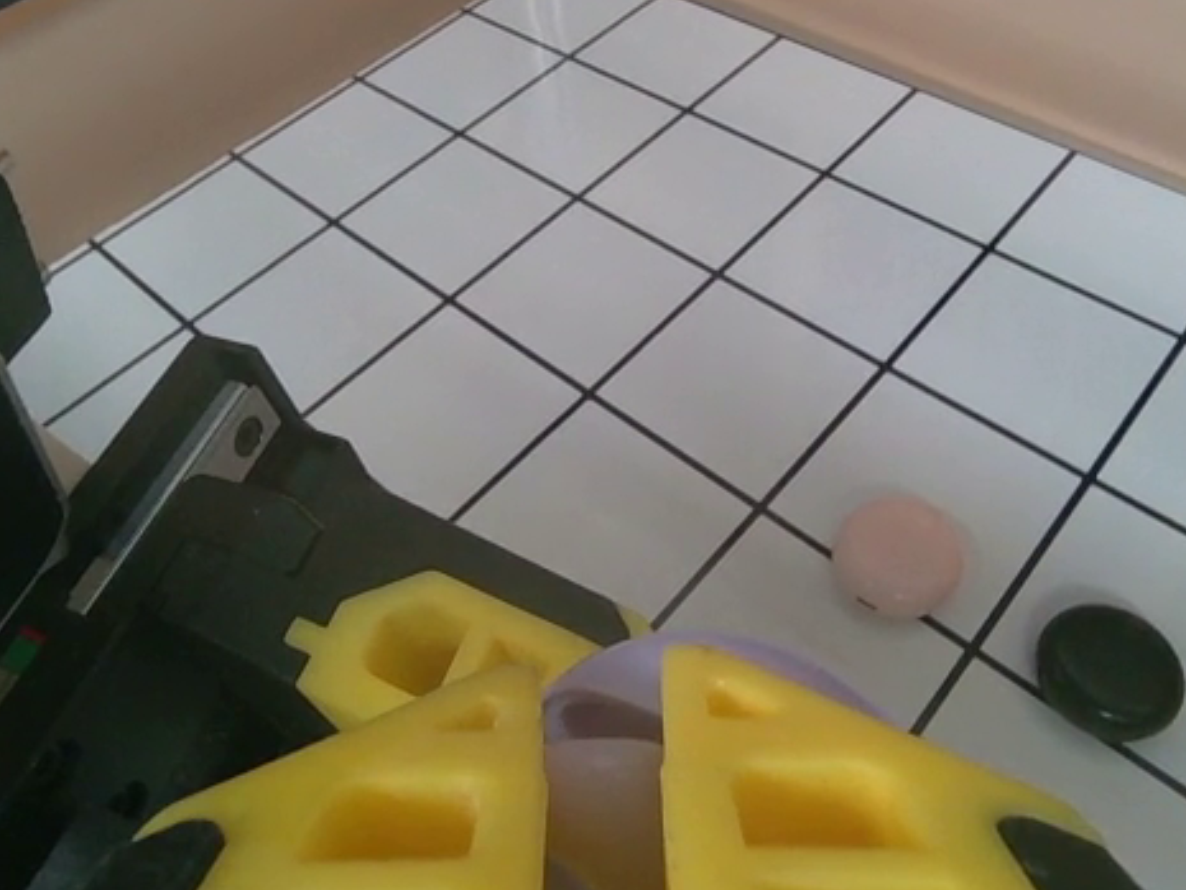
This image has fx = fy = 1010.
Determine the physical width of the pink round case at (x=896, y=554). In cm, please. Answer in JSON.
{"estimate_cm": 5.1}

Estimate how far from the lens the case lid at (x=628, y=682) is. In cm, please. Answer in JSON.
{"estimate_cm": 10.0}

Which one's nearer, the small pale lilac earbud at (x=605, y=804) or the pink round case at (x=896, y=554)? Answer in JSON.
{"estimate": "small pale lilac earbud"}

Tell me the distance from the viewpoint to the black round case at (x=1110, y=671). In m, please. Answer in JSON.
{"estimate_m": 0.355}

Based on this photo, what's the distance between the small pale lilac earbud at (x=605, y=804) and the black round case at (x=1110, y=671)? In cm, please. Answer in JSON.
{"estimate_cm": 33.0}

